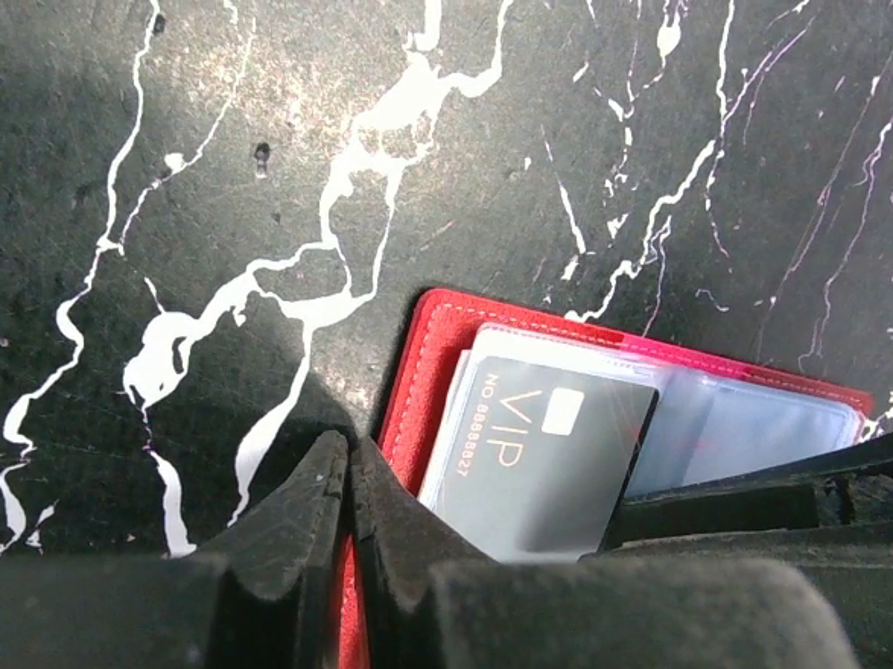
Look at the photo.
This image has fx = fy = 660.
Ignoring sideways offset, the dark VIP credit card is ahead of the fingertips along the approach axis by 9 mm.
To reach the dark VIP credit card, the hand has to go right.
